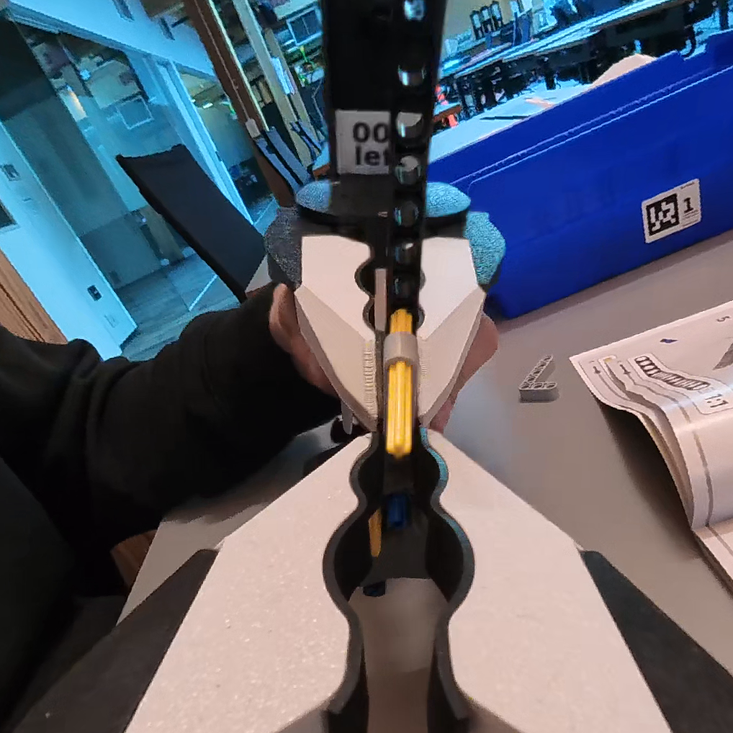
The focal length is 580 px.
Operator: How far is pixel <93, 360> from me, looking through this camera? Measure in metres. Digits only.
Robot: 0.423
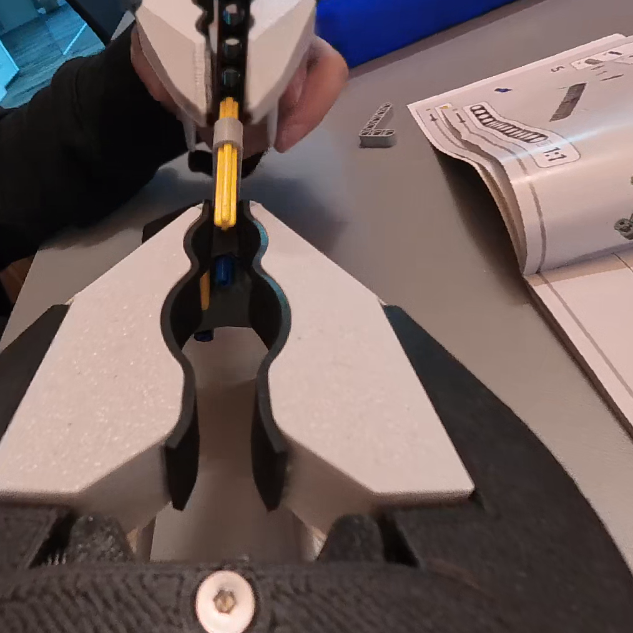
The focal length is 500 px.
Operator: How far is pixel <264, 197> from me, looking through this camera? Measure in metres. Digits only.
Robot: 0.314
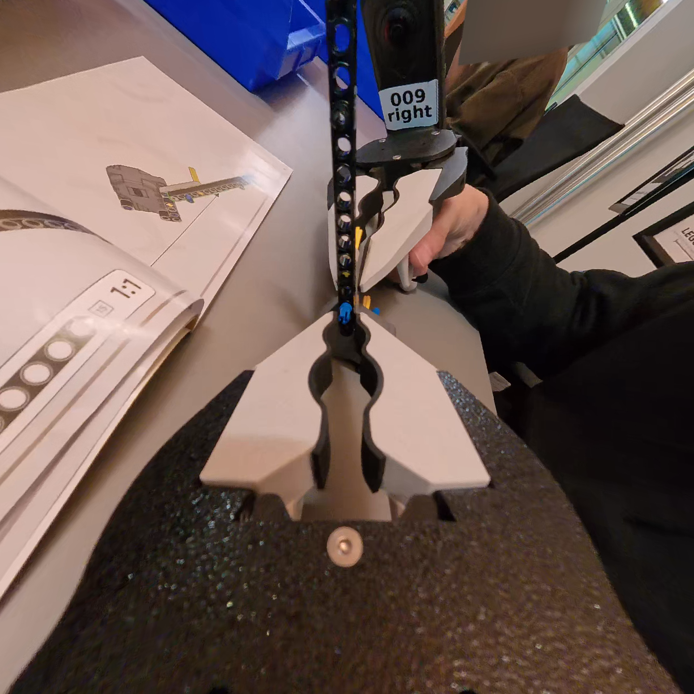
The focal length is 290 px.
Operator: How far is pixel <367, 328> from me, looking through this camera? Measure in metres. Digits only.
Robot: 0.121
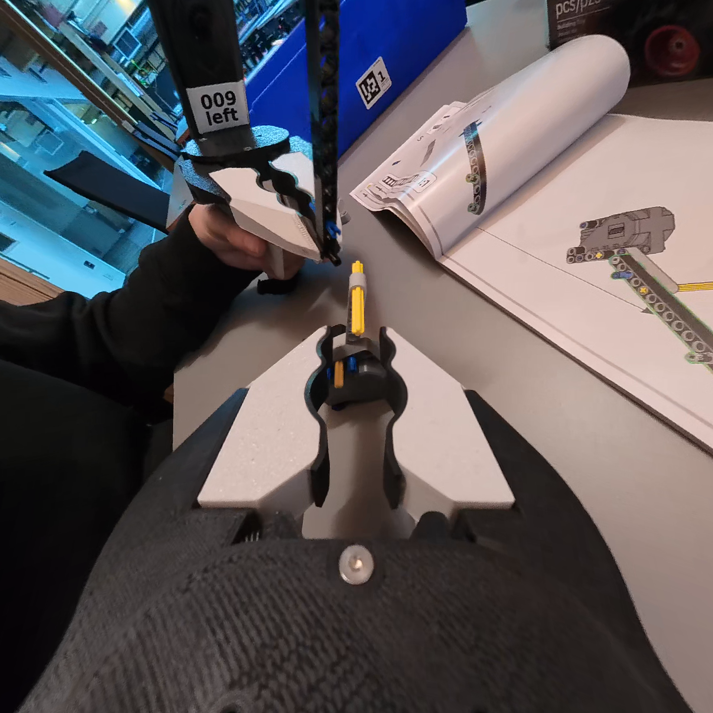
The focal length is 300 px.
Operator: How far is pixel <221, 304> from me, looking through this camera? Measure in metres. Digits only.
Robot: 0.338
